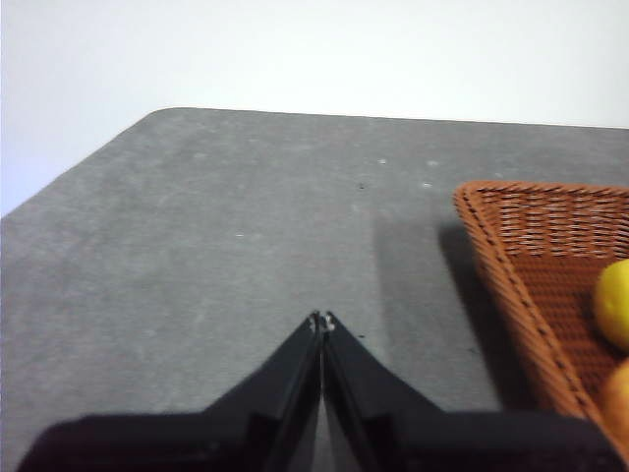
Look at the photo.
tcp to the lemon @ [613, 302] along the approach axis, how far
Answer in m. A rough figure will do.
0.13 metres.
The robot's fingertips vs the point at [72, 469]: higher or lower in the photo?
Higher.
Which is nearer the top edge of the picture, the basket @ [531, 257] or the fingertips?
The basket @ [531, 257].
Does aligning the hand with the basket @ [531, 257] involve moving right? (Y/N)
Y.
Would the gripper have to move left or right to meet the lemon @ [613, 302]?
Right.
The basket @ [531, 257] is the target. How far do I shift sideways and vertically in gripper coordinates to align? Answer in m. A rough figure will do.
Right: 0.18 metres, then down: 0.08 metres.
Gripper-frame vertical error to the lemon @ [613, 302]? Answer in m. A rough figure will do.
Down: 0.06 metres.
